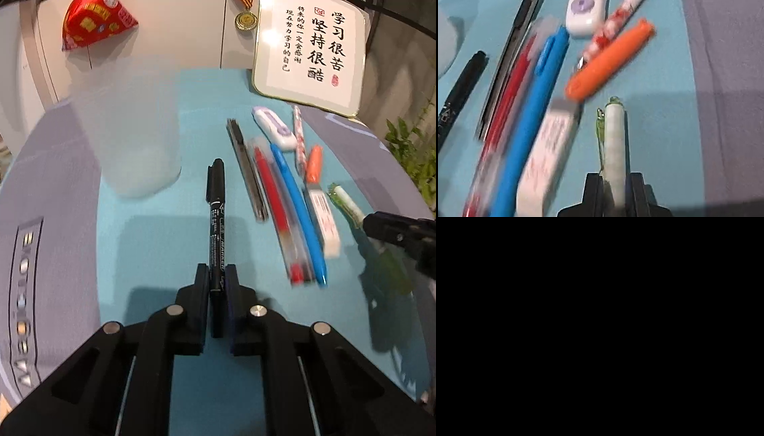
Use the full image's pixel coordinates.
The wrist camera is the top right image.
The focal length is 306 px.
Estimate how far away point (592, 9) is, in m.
0.189
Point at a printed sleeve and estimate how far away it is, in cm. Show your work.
Pixel: (549, 157)
Edge pixels: (529, 153), (564, 165)
Size in pixels = sqrt((564 - 529)**2 + (165 - 153)**2) = 37 px
Real size ~ 1.9 cm
Depth = focal length * real size / size in pixels = 306 * 1.9 / 37 = 15.7 cm
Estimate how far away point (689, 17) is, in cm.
18.9
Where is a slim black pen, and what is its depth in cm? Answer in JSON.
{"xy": [510, 57], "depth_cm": 19.3}
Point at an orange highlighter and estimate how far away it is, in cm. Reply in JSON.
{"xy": [610, 57], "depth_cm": 17.0}
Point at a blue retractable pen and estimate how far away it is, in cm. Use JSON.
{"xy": [528, 130], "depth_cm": 16.0}
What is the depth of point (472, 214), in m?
0.142
